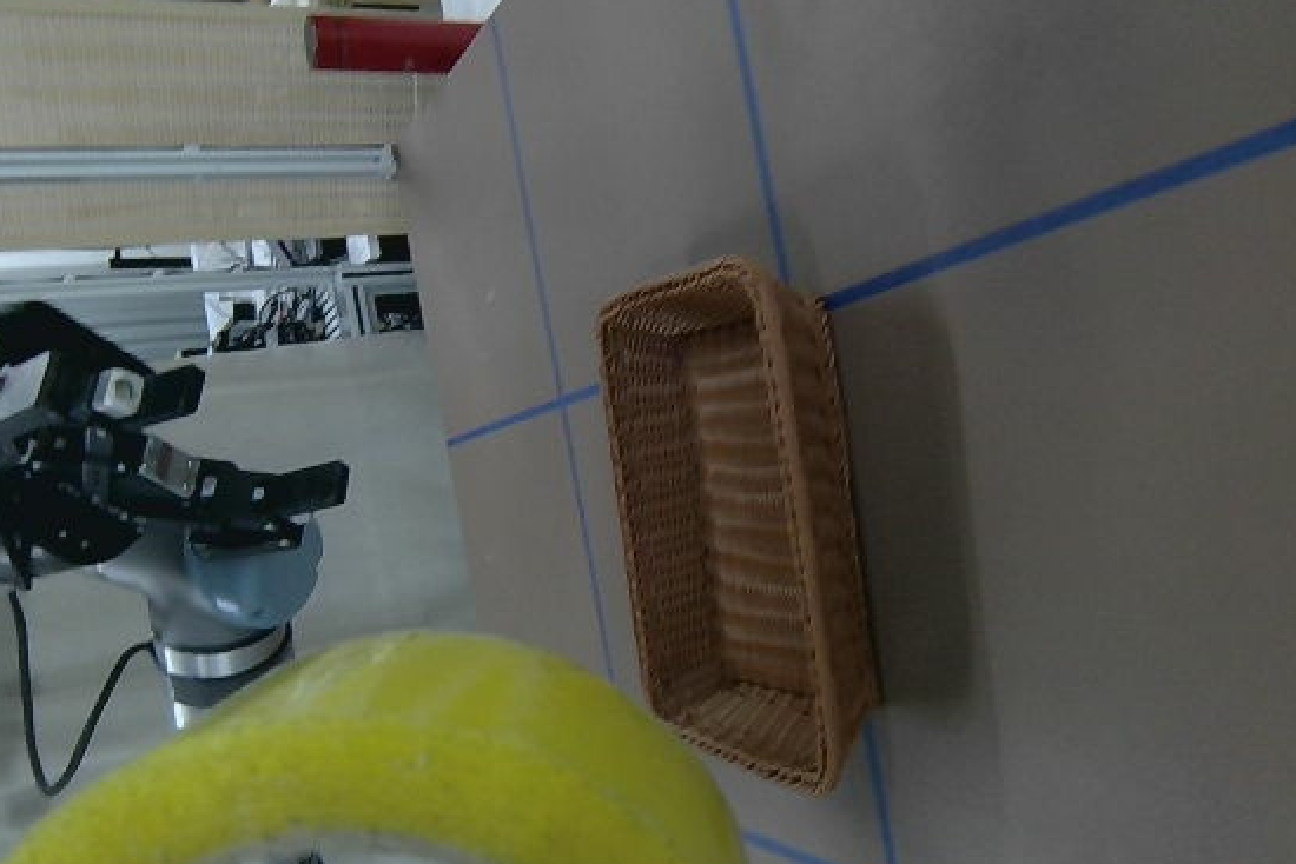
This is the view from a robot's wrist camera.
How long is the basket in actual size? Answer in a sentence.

I'd say 13.5 inches.

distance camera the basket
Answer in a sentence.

It's about 32.9 inches away.

